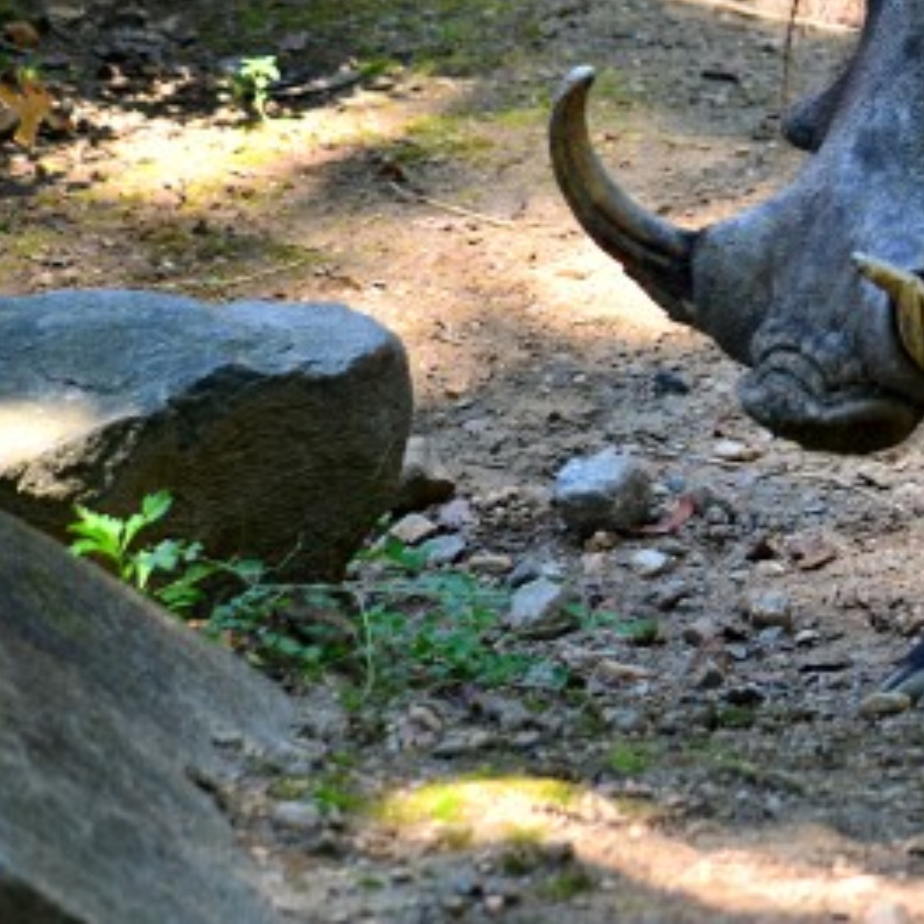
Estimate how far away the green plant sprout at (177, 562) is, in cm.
708.2
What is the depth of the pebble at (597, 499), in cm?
892.2
